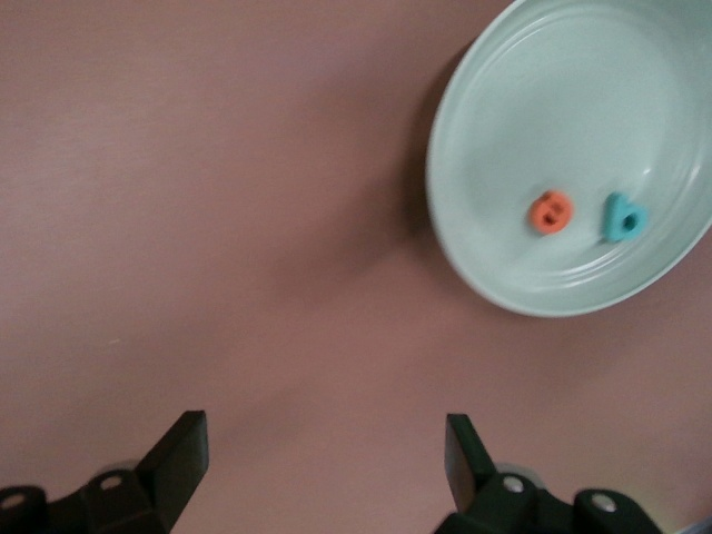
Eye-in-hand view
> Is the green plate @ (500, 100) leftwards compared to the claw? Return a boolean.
false
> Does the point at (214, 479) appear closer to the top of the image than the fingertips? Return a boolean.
false
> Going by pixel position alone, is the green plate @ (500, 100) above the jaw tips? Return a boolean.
true
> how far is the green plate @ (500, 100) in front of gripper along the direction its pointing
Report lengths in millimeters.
99 millimeters
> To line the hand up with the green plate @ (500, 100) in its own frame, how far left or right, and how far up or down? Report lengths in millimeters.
right: 93 millimeters, then up: 146 millimeters
